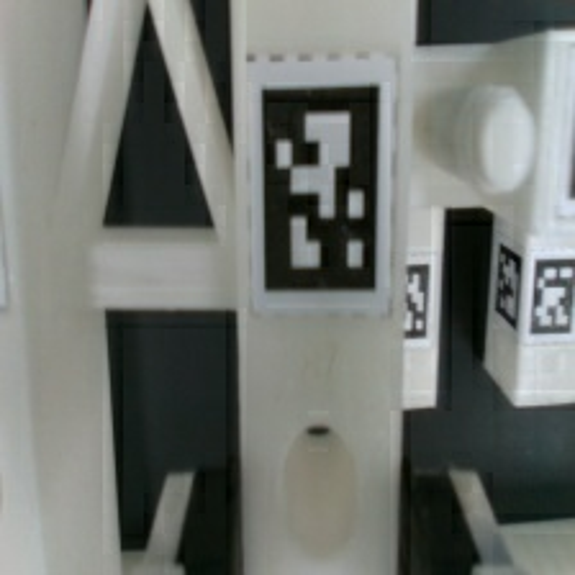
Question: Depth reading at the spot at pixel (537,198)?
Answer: 11.1 cm.

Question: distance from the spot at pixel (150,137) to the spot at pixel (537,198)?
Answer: 17.1 cm.

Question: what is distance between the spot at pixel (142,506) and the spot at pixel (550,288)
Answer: 21.9 cm.

